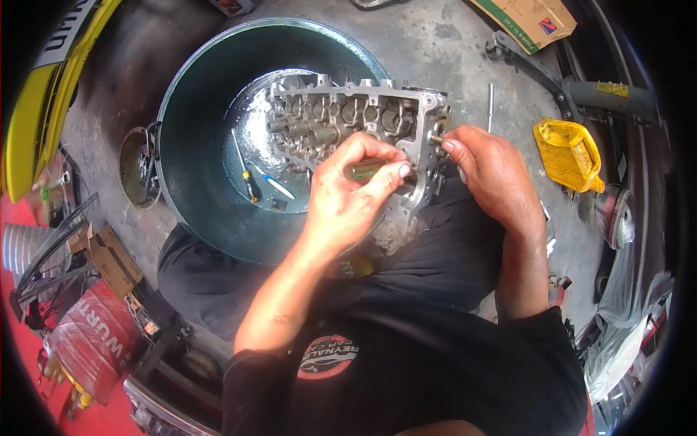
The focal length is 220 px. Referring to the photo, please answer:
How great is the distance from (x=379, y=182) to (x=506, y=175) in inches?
5.06

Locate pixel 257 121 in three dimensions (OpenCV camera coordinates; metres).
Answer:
(-0.245, -0.312, 0.589)

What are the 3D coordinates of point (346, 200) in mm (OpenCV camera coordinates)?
(7, -22, 198)

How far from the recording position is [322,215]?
20.5 cm

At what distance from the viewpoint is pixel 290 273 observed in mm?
236

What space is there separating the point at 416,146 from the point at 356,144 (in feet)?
0.293

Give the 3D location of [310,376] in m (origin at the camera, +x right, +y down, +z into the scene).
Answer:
(-0.030, 0.160, 0.198)

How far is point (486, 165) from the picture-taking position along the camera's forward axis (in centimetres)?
17.5

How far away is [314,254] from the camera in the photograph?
0.716 feet

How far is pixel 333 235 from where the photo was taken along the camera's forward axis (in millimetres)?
210

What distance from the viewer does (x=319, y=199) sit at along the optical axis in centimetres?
20.1

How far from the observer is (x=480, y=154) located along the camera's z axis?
180 mm

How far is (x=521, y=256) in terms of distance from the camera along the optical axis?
0.611 ft

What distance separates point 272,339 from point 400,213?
243 mm

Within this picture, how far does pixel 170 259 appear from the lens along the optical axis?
348 millimetres
